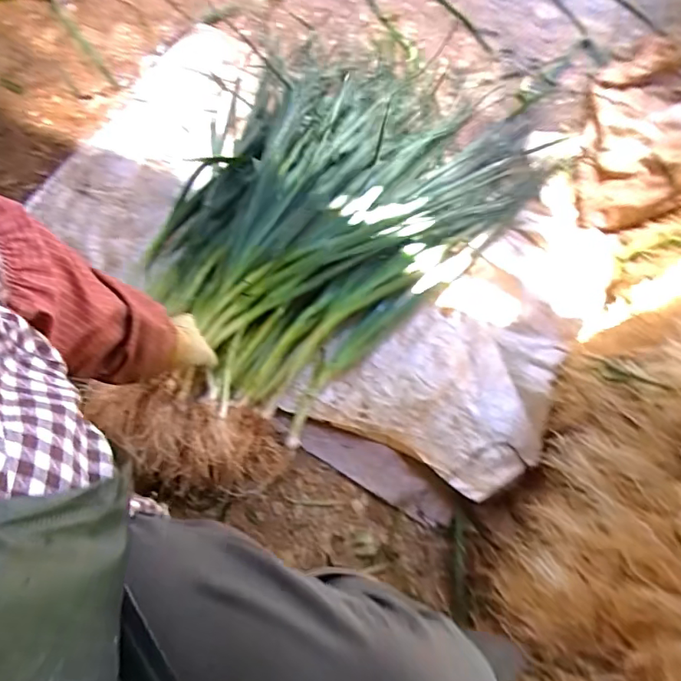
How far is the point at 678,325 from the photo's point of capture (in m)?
0.60

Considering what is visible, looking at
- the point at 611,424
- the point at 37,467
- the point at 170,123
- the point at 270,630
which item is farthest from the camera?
the point at 170,123

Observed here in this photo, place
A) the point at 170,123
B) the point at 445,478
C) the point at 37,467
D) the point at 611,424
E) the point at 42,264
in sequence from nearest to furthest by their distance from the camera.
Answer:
the point at 37,467, the point at 42,264, the point at 611,424, the point at 445,478, the point at 170,123

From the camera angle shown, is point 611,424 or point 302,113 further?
point 302,113

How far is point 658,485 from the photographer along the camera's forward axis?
1.559 ft

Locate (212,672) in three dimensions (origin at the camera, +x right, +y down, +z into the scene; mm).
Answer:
(-77, 198, 306)

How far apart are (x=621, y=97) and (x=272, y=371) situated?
35.33 inches

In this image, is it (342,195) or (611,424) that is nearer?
(611,424)

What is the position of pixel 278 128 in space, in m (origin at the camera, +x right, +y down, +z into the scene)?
(-0.107, -0.368, 0.887)

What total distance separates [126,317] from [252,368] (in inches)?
10.36

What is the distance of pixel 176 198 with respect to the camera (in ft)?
2.75

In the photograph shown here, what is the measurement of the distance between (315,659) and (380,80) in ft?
3.15

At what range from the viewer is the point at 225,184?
812 mm

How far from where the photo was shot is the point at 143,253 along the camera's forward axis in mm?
807

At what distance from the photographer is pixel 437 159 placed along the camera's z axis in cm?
89.6

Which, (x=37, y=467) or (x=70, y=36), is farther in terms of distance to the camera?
(x=70, y=36)

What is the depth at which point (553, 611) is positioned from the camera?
48.8 cm

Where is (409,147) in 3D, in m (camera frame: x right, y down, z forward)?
(0.122, -0.338, 0.898)

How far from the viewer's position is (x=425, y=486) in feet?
2.38

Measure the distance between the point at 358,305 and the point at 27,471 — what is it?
1.955 feet

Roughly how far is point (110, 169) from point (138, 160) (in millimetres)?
47

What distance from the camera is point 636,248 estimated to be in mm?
816

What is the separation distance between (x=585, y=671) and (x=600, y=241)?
0.66 metres
